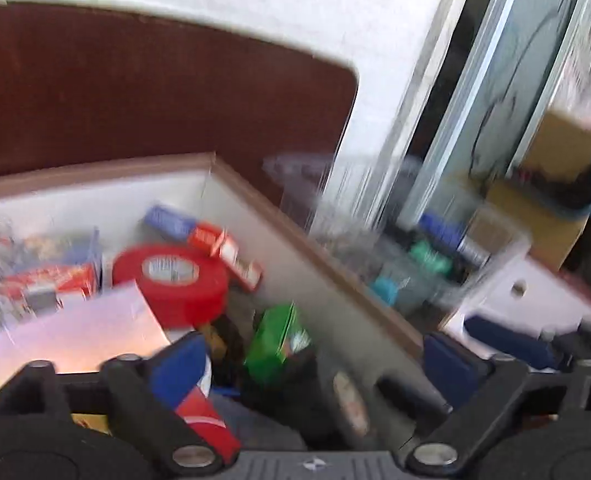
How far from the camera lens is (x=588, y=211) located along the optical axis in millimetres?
842

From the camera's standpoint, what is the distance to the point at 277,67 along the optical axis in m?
0.33

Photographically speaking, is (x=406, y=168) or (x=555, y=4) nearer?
(x=406, y=168)

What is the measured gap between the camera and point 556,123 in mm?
1146

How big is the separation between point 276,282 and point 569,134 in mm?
1309

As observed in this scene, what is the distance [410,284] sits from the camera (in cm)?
28.4

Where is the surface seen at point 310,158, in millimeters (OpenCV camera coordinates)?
(15, -82, 407)

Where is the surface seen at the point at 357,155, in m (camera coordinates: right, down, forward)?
(0.087, -0.120, 0.570)

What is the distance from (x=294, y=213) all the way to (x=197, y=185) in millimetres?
93

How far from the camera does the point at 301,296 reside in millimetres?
268

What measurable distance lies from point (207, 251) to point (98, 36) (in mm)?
156

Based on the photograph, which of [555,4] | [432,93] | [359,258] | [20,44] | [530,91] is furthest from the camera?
[530,91]

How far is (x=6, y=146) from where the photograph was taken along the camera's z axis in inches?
7.95

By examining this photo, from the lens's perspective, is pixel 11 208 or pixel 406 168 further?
pixel 406 168

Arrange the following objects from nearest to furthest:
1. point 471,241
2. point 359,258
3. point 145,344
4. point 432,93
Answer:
point 145,344, point 359,258, point 471,241, point 432,93

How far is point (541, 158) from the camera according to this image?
1.19 metres

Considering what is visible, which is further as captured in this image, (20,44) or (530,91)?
(530,91)

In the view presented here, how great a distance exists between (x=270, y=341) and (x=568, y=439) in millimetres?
168

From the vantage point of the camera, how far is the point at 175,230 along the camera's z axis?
27.4cm

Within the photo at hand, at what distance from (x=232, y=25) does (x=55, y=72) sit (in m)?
0.17

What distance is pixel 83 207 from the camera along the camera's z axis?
25.8 centimetres

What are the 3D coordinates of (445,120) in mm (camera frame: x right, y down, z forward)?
(277, -223, 699)

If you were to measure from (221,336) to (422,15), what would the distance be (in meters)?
0.51
